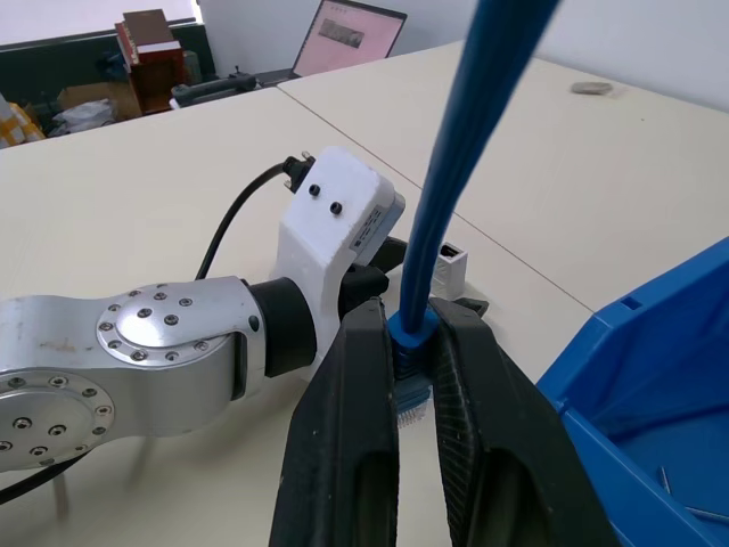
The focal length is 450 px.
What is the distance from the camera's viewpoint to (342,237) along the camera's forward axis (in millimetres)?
182

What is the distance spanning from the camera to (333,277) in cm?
19.0

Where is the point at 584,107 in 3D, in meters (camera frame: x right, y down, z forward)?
(0.282, -0.208, 0.562)

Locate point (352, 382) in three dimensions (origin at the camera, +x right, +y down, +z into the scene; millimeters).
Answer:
(-1, 16, 67)

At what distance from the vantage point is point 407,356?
0.09 meters

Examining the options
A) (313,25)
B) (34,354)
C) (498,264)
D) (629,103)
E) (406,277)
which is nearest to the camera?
(406,277)

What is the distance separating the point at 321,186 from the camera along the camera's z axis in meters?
0.19

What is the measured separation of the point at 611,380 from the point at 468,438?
172 millimetres

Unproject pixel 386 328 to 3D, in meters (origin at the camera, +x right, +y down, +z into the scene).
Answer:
(0.005, 0.010, 0.079)

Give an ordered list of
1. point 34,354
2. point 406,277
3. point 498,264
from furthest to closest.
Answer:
point 498,264
point 34,354
point 406,277

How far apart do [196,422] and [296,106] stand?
0.52m

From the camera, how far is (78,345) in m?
0.17

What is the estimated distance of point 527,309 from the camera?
0.30 m

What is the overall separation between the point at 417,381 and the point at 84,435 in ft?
0.50

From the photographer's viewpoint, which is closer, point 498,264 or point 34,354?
point 34,354

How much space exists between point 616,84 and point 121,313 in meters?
0.68

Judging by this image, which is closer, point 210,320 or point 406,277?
point 406,277

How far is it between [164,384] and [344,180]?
0.11 meters

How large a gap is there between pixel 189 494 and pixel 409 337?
0.612 ft

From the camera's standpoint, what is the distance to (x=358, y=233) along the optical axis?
7.20 inches

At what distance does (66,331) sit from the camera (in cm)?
17.2

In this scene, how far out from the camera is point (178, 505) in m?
0.21

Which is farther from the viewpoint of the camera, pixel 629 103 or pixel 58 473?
pixel 629 103
